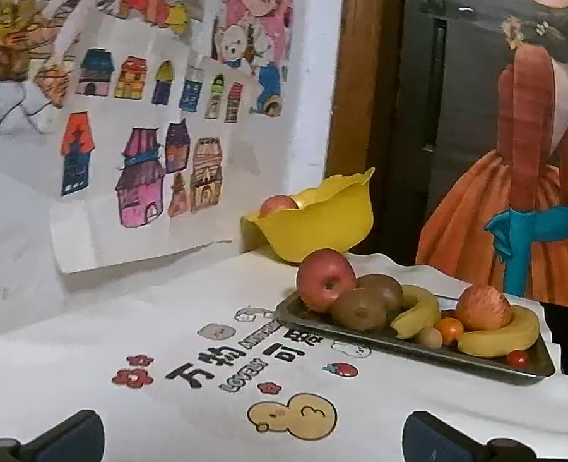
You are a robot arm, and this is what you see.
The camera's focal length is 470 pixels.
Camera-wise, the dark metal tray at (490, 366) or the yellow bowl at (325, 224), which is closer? the dark metal tray
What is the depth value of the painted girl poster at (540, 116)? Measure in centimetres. 100.6 cm
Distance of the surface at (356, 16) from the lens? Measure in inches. 33.0 in
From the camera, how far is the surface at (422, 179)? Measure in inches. 42.1 in
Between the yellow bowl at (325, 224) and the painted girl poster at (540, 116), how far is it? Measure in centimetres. 71.6 cm
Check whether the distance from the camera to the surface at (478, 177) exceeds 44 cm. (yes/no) yes
